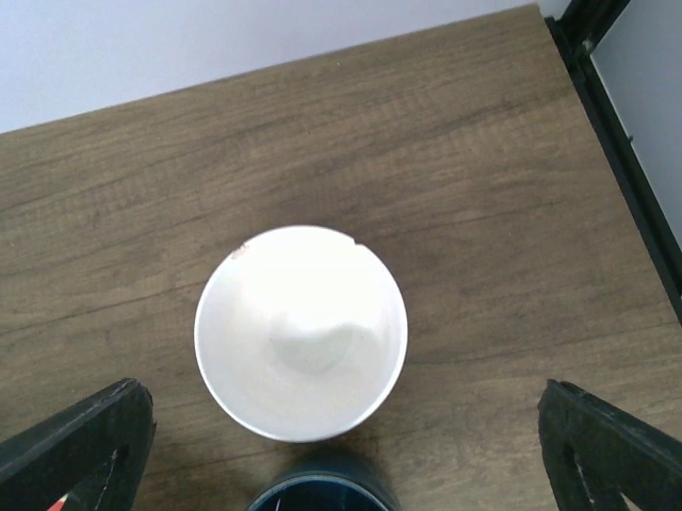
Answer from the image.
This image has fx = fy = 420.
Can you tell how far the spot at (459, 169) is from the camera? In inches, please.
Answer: 12 in.
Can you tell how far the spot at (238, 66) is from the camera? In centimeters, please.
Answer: 34 cm.
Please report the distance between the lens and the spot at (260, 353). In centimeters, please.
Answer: 27 cm.
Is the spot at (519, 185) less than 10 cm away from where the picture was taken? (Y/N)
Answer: N.
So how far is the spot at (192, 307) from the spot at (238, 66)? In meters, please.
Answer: 0.20 m.
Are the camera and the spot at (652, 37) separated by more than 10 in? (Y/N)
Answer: Y.
